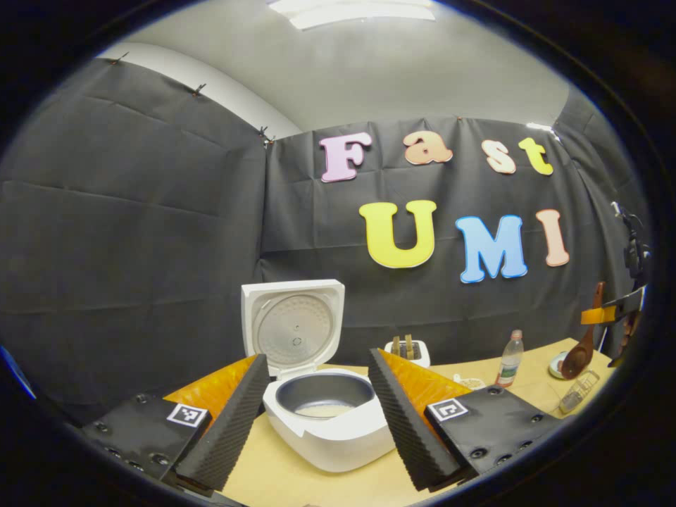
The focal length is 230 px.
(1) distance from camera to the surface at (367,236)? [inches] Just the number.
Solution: 40.0
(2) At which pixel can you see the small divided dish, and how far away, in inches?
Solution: Small divided dish not found
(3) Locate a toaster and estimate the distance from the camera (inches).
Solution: (409,351), 22.8 inches
